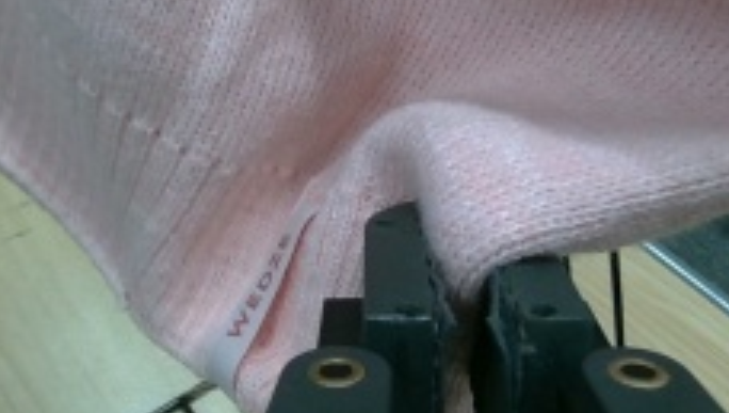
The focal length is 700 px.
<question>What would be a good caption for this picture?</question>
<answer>A black robotic gripper pinches a pale pink knitted item above a light wood-look surface.</answer>
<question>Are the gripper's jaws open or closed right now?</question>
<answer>The gripper is closed on a fold of the fabric.</answer>
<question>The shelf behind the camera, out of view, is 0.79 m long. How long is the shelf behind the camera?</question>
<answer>The shelf behind the camera is 0.79 m long.</answer>
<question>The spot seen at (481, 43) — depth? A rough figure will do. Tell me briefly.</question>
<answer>It's roughly 110 mm from the lens.</answer>
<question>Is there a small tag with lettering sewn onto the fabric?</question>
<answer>Yes, there is.</answer>
